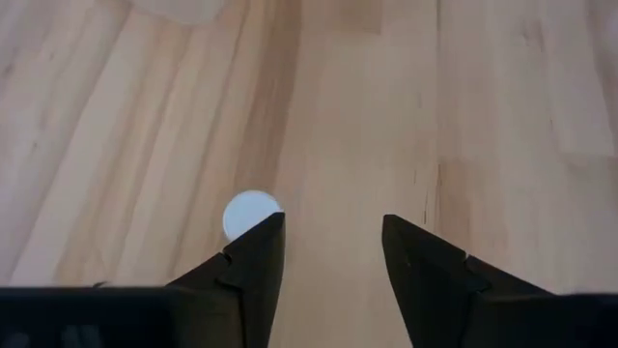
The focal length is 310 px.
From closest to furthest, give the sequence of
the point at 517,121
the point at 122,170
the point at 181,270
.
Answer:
the point at 181,270, the point at 122,170, the point at 517,121

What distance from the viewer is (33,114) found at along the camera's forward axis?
0.719 feet

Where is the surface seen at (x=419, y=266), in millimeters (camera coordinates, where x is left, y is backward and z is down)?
(-27, -79, 23)

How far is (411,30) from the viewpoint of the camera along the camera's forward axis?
26.6cm

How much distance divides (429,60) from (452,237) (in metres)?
0.145

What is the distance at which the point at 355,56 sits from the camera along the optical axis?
252 mm

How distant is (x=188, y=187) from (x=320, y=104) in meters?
0.110

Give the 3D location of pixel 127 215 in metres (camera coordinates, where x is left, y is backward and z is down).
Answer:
(0.116, -0.197, 0.024)

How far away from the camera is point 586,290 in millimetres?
197

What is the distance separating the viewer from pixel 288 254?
0.194 metres

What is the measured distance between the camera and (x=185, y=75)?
0.237 m

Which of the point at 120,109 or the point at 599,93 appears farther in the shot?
the point at 599,93

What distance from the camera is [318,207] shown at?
0.206 m

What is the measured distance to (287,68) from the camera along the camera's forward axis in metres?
0.244

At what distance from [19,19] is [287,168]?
250 millimetres

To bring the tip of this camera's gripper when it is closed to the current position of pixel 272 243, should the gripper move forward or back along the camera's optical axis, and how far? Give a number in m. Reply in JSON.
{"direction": "back", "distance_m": 0.026}

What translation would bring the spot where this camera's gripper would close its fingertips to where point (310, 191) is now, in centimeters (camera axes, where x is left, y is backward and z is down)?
(1.1, -10.0, -0.9)

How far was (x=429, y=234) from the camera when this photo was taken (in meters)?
0.088

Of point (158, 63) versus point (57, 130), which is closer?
point (57, 130)

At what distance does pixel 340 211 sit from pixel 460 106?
12.8 centimetres

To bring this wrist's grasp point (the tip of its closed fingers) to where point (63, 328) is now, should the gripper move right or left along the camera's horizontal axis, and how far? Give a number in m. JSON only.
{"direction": "left", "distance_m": 0.039}

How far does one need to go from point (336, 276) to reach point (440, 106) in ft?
0.494

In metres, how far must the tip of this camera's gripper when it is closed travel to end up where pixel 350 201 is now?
0.100

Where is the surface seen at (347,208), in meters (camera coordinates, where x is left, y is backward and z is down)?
(-0.024, -0.207, 0.021)

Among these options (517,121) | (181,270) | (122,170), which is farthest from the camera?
(517,121)

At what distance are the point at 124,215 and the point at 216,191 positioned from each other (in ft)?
0.194

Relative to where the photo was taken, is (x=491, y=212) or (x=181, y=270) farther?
(x=491, y=212)
